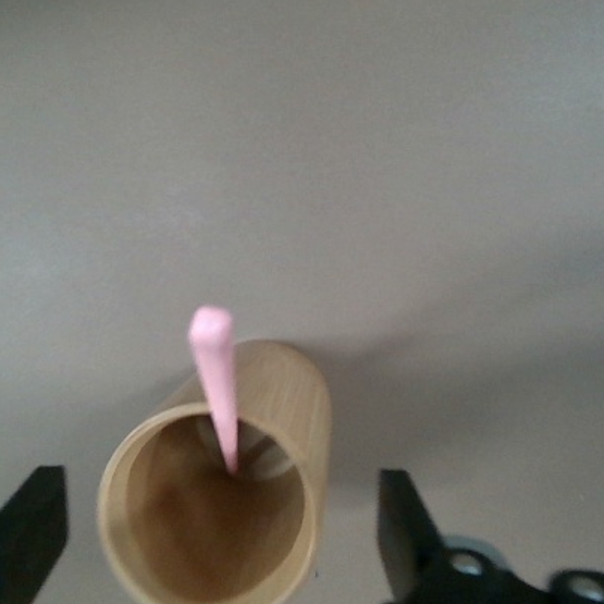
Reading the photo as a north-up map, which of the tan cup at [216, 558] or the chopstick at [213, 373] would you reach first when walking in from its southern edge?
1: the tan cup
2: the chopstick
1
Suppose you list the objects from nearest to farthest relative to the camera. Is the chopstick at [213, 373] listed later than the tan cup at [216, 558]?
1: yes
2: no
2
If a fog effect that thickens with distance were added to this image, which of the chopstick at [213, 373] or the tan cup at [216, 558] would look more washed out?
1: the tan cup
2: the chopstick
1
